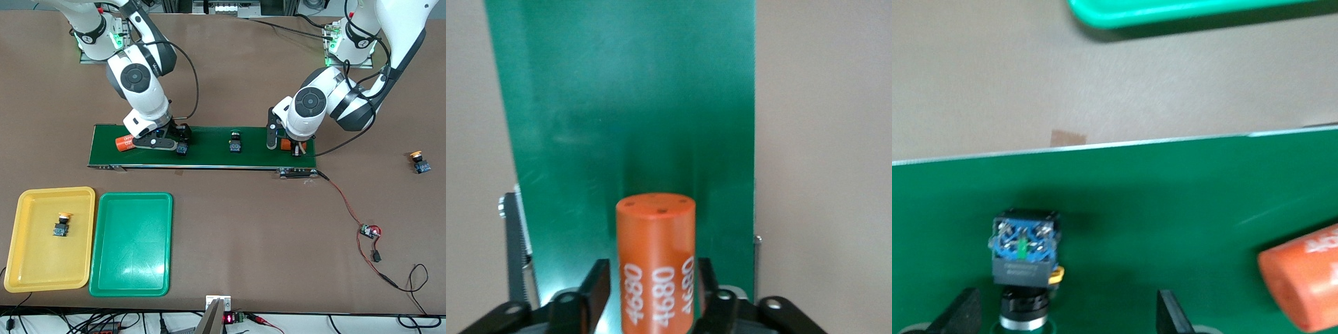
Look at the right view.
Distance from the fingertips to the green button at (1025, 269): 3.1 cm.
